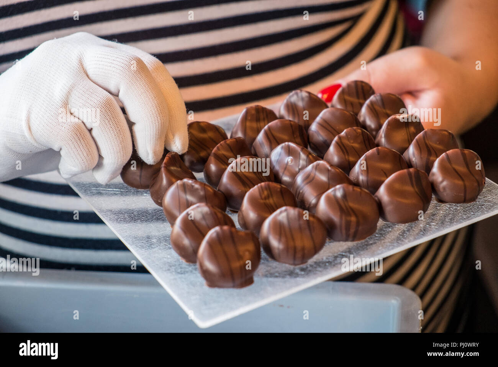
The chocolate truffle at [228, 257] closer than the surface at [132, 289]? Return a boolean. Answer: true
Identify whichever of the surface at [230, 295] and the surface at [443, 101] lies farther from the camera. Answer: the surface at [443, 101]
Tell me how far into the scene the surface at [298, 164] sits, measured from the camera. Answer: 40.0 centimeters
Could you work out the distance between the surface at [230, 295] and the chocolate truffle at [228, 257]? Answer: 1.7 centimeters
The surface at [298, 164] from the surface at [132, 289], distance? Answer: 10.9 centimeters
